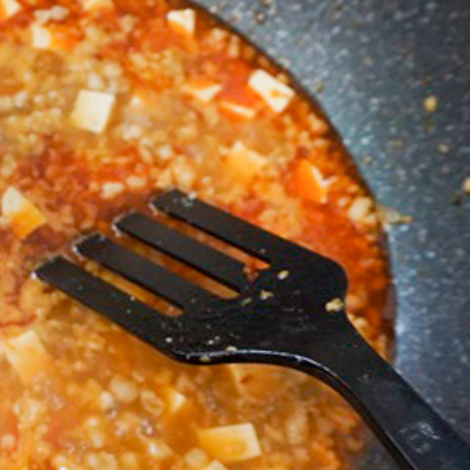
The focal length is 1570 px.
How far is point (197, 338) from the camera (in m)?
0.413
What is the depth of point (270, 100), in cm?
49.4
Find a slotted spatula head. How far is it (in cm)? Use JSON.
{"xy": [210, 317], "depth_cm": 41.6}
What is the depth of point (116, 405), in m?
0.429
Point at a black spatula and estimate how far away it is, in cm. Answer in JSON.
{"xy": [405, 425], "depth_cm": 37.0}
